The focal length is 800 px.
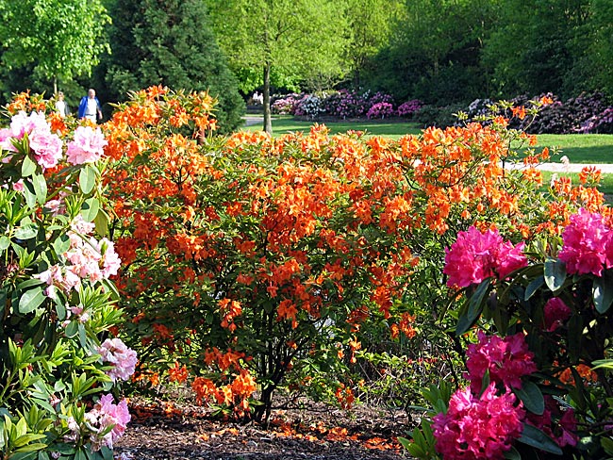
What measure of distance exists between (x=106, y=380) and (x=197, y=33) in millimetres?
17296

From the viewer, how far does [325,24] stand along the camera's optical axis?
2502 centimetres

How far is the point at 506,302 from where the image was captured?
6.75 feet

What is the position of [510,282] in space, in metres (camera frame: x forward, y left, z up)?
(2.11, -0.54, -0.14)

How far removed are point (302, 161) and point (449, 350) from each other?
1.25 m

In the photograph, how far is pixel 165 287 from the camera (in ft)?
13.1

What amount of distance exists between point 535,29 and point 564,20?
3.04 ft

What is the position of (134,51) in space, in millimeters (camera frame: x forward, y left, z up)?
(19125, 4123, 4281)

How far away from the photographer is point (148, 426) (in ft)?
13.4

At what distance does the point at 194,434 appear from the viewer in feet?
13.0

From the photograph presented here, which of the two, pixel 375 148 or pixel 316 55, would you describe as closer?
pixel 375 148

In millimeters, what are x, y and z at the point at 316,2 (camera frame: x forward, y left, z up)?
(25406, -315, 7248)

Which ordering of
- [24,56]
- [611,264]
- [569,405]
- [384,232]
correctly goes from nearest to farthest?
[611,264] < [569,405] < [384,232] < [24,56]

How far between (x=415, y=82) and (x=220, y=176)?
92.5ft

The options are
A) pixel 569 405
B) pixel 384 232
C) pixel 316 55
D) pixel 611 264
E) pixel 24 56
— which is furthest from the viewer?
pixel 316 55

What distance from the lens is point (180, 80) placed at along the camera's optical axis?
18484mm

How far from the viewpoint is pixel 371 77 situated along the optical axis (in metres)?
34.7

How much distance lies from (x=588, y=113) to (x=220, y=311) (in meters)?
20.2

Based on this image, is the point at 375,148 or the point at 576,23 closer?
the point at 375,148

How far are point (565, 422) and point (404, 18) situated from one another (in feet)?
107

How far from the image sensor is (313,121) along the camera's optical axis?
31.6m

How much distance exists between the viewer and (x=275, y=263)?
383 centimetres

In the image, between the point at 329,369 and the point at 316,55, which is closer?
the point at 329,369
